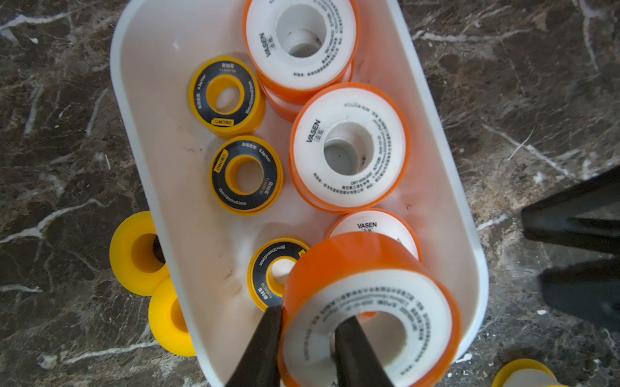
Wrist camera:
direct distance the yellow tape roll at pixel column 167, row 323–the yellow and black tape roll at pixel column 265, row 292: 7.3 cm
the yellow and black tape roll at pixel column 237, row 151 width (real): 5.4 cm
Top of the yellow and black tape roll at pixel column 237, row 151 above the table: 2.3 cm
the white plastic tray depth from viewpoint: 13.8 cm
